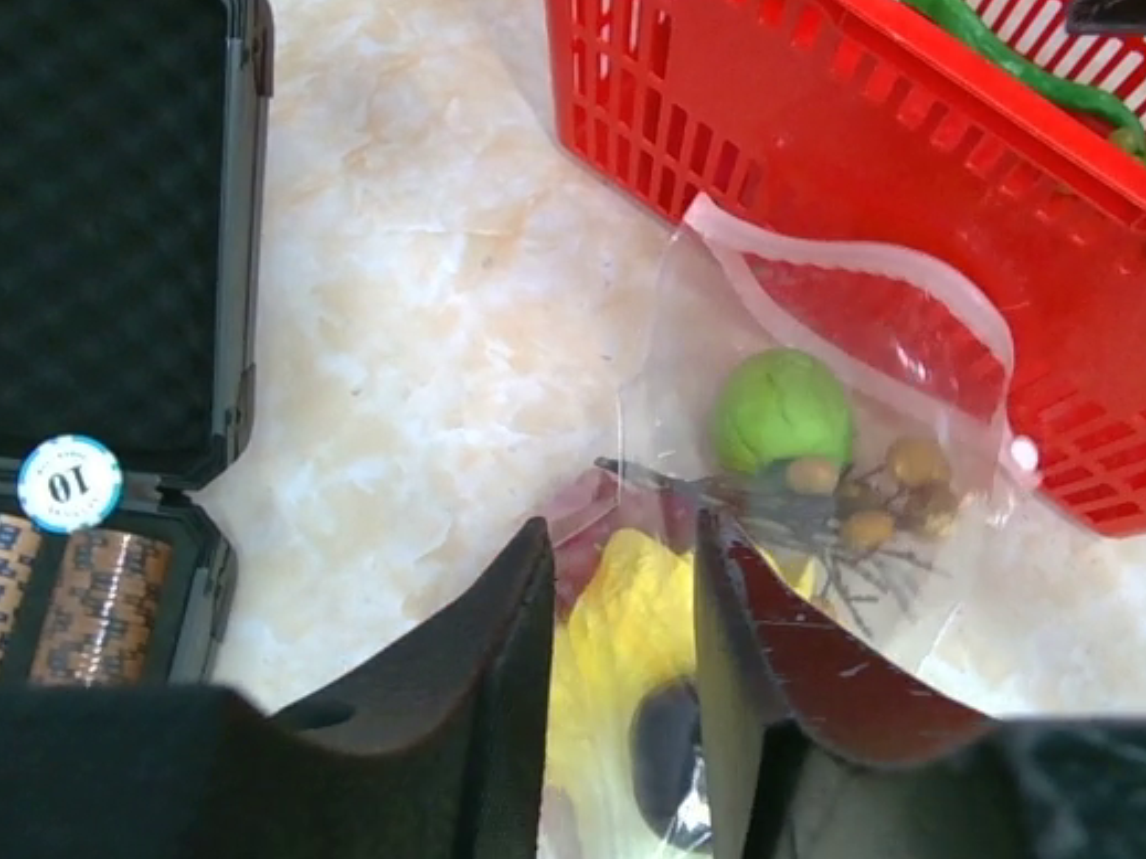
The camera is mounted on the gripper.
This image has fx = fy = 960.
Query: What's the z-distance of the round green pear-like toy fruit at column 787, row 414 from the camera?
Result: Its depth is about 450 mm.
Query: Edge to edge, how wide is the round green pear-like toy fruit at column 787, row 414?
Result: Close to 65 mm.
